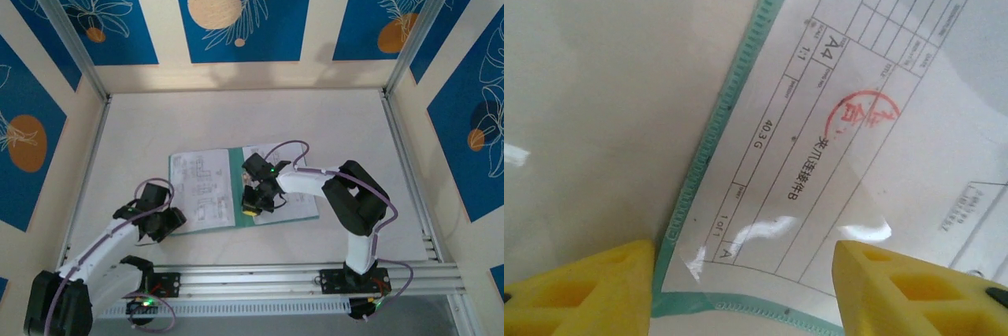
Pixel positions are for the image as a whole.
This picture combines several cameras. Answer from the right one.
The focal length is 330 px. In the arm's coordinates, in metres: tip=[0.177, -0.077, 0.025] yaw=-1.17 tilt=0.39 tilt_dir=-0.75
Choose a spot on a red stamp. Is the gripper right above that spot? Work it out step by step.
Red stamp: pixel (855, 111)
Where the gripper would land: (732, 231)
Gap right in the picture ≈ 0.043 m
Gap up in the picture ≈ 0.036 m
Picture right, in the arm's axes = (cos(yaw), sin(yaw)) = (cos(-1.17), sin(-1.17)) = (0.390, -0.921)
Picture up, in the arm's axes = (-sin(yaw), cos(yaw)) = (0.921, 0.390)
Move = gap right * picture right + gap up * picture up = 0.043 * (0.390, -0.921) + 0.036 * (0.921, 0.390) = (0.050, -0.026) m
New position = tip + move = (0.177, -0.077) + (0.050, -0.026) = (0.227, -0.103) m
Length of the move = sqrt(0.050^2 + (-0.026)^2) = 0.056 m
Lined up (within 0.02 m)? 0.056 >= 0.02, so no
